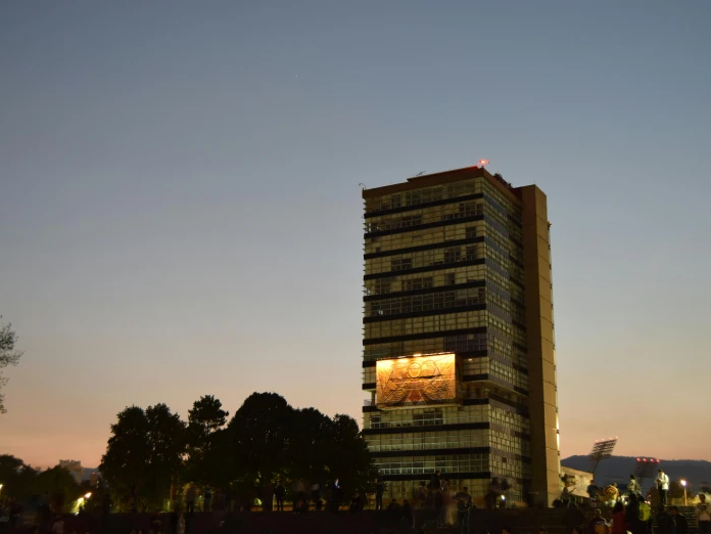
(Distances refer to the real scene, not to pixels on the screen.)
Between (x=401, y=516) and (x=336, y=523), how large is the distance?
3801mm

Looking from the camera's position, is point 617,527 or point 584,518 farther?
point 584,518

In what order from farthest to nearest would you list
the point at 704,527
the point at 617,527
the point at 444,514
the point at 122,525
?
1. the point at 122,525
2. the point at 444,514
3. the point at 704,527
4. the point at 617,527

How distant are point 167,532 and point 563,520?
20.1 m

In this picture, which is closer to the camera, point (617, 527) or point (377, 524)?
point (617, 527)

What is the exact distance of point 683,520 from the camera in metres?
29.5

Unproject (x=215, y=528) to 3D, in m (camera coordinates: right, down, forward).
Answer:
(-7.94, 14.75, 46.81)

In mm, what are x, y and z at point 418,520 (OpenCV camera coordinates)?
(3351, 13500, 44405)

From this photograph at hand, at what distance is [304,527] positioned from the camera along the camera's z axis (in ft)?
153

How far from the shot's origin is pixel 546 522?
44424mm

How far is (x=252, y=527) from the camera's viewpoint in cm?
4694

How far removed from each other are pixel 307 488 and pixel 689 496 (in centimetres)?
3509

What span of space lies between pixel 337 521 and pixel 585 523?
14.2 m

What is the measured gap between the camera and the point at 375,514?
48244mm

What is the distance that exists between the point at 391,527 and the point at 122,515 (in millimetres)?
16181

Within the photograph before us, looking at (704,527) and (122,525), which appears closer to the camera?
(704,527)

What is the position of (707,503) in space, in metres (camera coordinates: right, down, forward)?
(13.04, 8.77, 31.02)

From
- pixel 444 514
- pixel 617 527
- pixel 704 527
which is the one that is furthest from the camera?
pixel 444 514

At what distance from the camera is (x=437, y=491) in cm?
4530

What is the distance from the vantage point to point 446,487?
41.7 metres

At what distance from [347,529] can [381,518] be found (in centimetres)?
259

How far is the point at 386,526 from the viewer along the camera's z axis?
4613 centimetres

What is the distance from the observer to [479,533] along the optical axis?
128 feet
